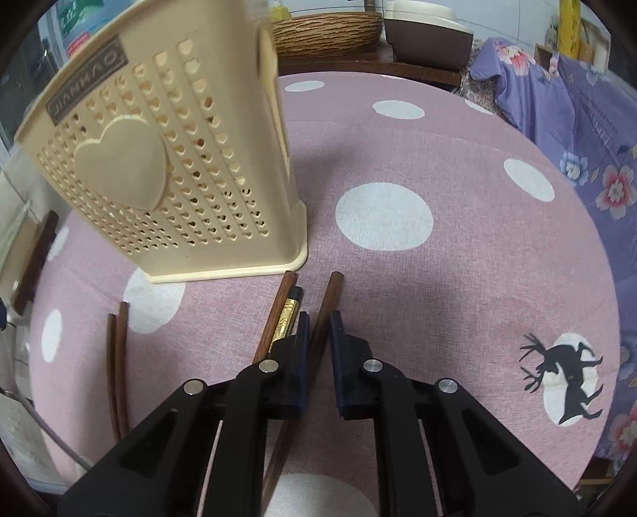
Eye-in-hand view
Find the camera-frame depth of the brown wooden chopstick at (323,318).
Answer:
I'd estimate 0.130 meters.
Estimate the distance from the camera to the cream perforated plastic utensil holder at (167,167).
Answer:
0.079 meters, roughly.
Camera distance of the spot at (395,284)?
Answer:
Estimated at 0.139 meters.
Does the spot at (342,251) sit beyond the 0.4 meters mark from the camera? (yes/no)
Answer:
no
